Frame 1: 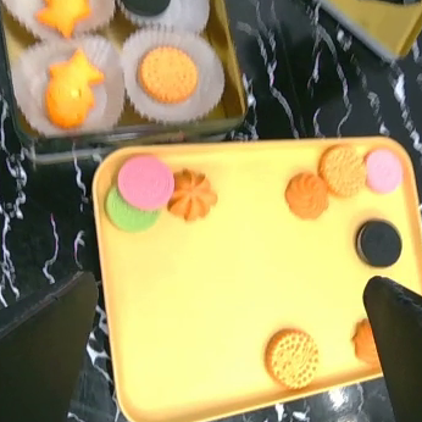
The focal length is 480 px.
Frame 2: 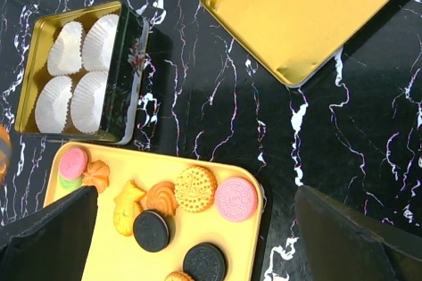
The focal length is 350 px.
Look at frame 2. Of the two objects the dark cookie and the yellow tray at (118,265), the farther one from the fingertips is the yellow tray.
